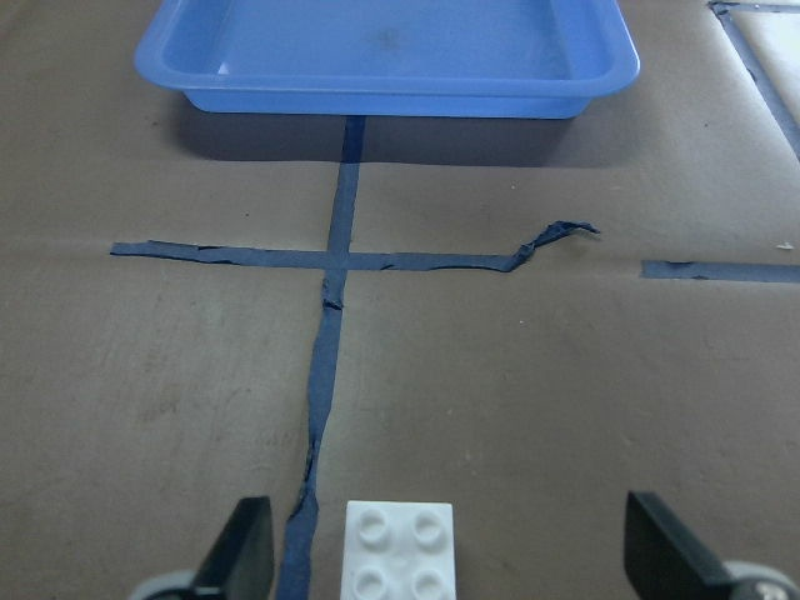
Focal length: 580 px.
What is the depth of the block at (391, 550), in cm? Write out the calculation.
Physical size ≈ 3.1 cm
Edges: (344, 550), (453, 550)
Size in the image = 453 − 344 = 109 px
Depth = focal length × physical size ÷ size in the image = 580 × 3.1 ÷ 109 = 16.5 cm
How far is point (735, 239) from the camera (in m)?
0.266
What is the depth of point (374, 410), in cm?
21.4
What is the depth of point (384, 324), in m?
0.238
